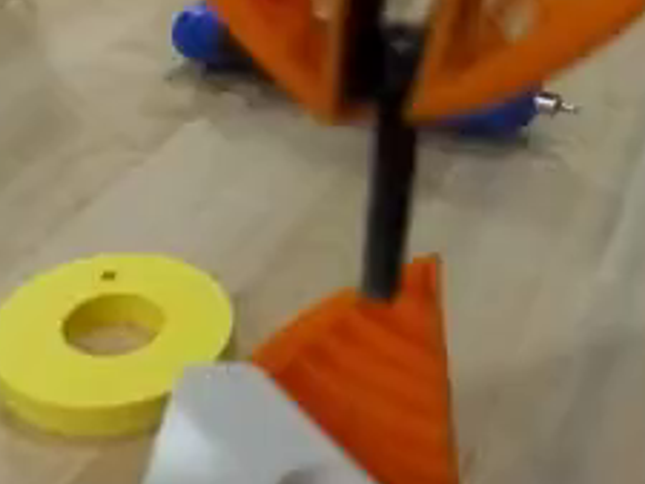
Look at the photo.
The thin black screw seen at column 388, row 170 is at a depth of 13.8 centimetres.
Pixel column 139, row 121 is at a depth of 56.1 centimetres.
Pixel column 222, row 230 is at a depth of 48.3 centimetres.
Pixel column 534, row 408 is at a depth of 39.1 centimetres.
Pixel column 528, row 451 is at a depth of 37.4 centimetres.
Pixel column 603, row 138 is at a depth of 55.4 centimetres.
